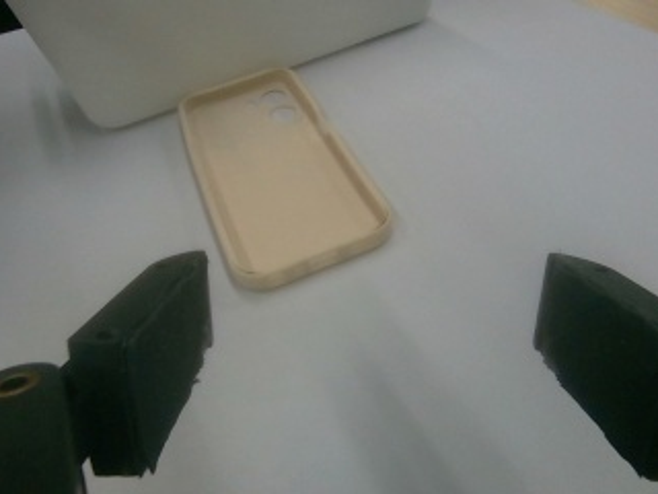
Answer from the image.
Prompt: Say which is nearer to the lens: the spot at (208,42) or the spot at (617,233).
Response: the spot at (617,233)

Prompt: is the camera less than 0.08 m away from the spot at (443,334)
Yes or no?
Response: no

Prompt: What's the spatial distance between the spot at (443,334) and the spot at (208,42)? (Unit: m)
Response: ~0.226 m

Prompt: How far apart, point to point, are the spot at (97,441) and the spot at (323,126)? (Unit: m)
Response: ~0.229 m

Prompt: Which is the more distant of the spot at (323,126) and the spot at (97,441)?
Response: the spot at (323,126)

